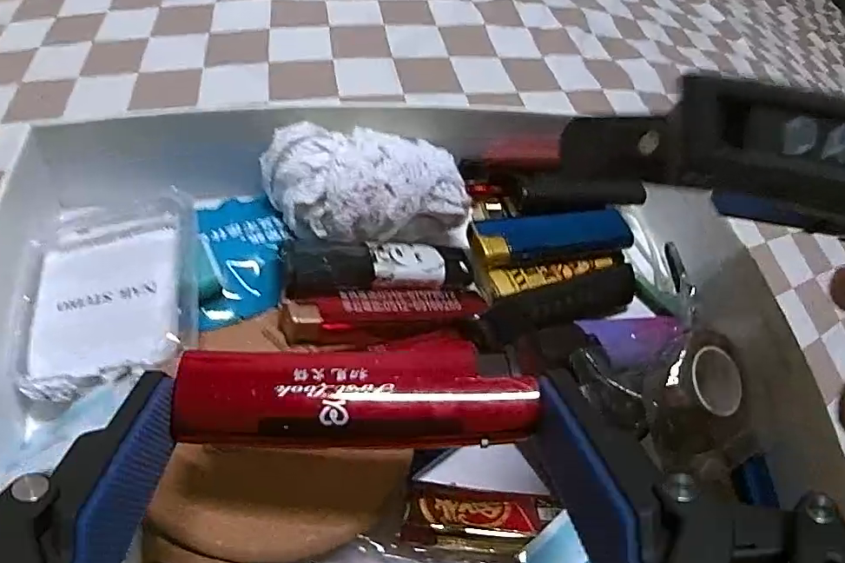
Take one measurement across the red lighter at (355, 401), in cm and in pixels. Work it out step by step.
Actual span ≈ 2.1 cm
Endpoints: (354, 351), (356, 448)
Apparent span = √((356 − 354)² + (448 − 351)²) = 97 px
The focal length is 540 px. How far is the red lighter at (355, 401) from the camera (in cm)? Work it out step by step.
Depth = focal length × actual span ÷ apparent span = 540 × 2.1 ÷ 97 = 11.7 cm
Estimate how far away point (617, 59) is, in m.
0.38
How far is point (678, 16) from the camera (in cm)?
48.5
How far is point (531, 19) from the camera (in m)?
0.39
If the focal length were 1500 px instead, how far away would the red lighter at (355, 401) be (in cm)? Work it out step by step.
Depth = focal length × actual span ÷ apparent span = 1500 × 2.1 ÷ 97 = 32.5 cm
